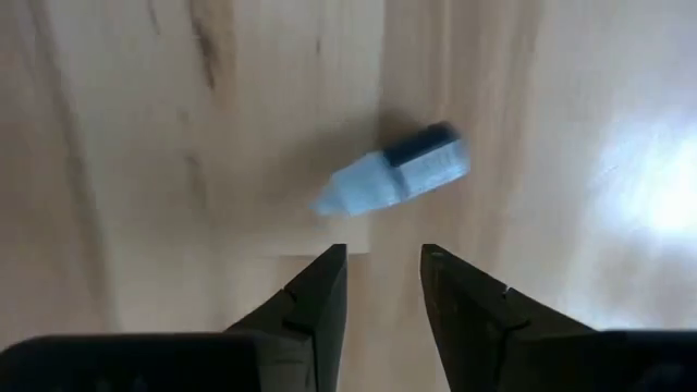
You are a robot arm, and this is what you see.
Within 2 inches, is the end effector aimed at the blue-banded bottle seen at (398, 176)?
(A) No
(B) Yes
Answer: B
